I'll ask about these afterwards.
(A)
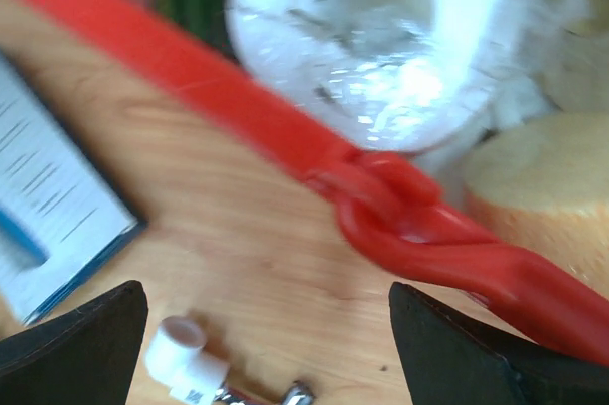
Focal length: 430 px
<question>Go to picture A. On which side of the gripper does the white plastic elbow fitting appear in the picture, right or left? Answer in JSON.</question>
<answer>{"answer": "left"}</answer>
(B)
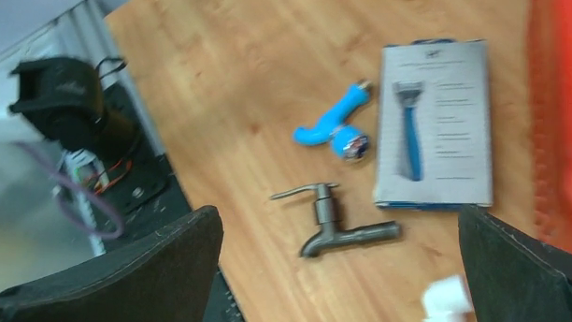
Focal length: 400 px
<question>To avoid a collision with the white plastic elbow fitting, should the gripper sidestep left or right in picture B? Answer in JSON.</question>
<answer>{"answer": "left"}</answer>
